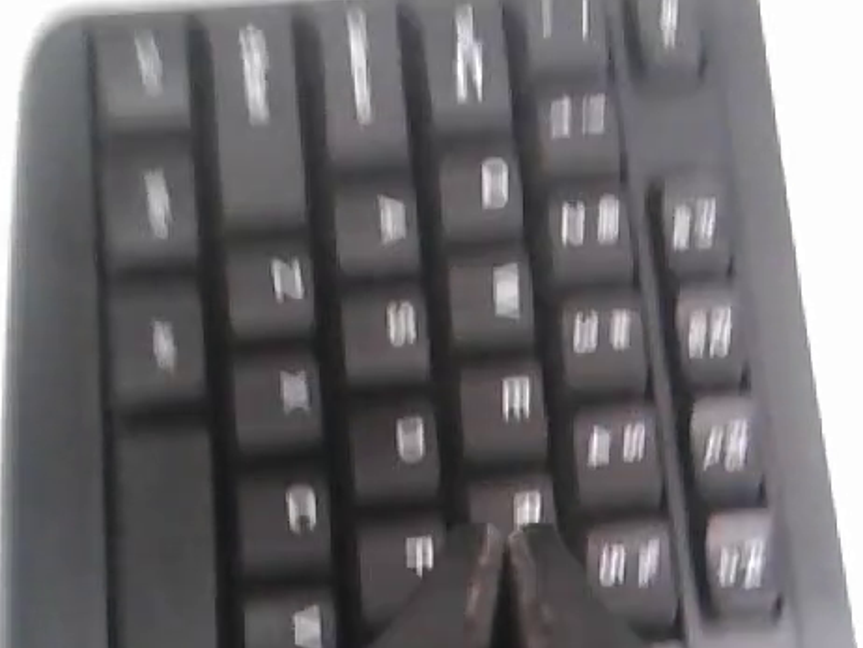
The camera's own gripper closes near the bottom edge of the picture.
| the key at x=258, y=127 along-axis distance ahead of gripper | 6.6 centimeters |
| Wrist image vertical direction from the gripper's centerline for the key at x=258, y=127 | up |
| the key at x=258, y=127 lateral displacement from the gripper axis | left 4.2 centimeters |
